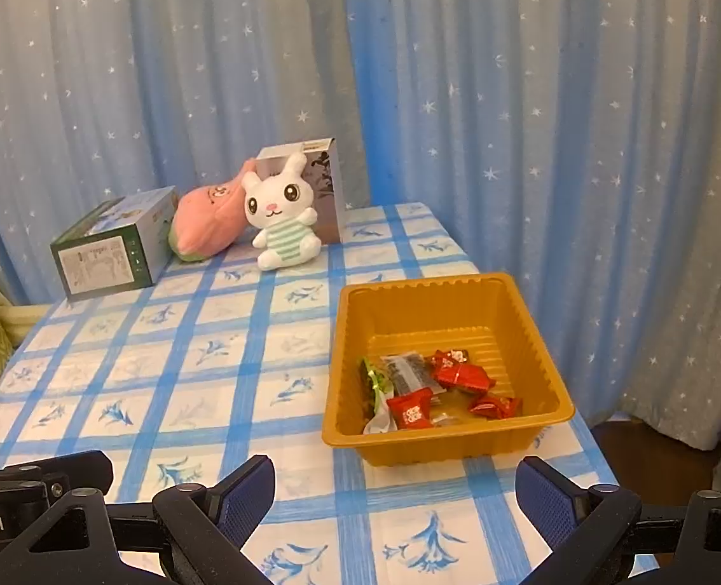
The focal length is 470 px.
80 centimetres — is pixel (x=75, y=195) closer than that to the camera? No
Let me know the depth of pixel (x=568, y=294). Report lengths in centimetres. 110.5
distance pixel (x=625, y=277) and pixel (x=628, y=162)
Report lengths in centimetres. 29.5
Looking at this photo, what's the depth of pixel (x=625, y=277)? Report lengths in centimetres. 106.1
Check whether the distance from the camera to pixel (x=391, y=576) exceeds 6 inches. Yes
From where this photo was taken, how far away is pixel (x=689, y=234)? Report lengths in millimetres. 987
